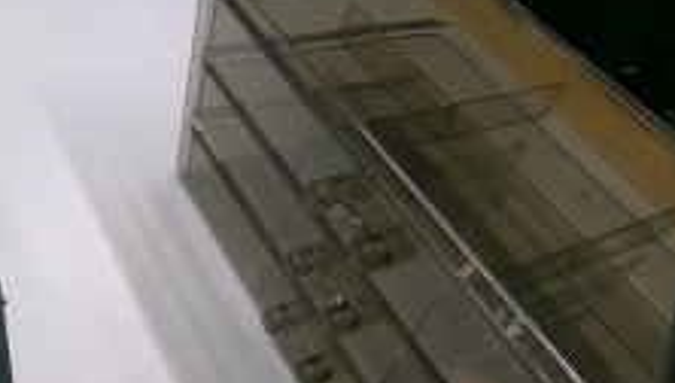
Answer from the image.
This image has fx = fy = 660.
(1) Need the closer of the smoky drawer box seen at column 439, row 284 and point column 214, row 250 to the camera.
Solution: the smoky drawer box seen at column 439, row 284
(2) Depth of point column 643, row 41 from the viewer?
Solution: ~153 cm
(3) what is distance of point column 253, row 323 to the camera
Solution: ~27 cm
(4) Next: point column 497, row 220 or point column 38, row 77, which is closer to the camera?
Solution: point column 497, row 220
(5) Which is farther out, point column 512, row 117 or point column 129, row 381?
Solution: point column 512, row 117
